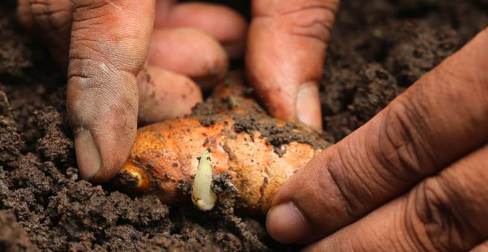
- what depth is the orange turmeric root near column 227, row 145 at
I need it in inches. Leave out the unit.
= 7
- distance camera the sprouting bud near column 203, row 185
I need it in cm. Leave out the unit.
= 16
